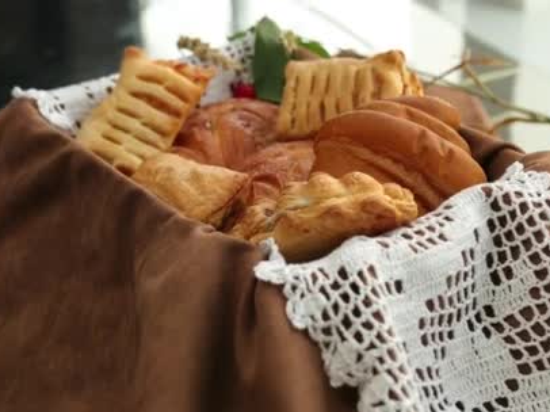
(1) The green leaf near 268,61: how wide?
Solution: About 3.0 cm.
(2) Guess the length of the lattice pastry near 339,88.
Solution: About 10.2 cm.
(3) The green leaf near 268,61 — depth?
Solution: About 130.3 cm.
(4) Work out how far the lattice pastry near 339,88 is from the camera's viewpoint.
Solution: About 118.0 cm.
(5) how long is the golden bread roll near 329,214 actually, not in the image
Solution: About 11.5 cm.
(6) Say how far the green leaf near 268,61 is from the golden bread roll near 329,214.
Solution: About 34.8 cm.
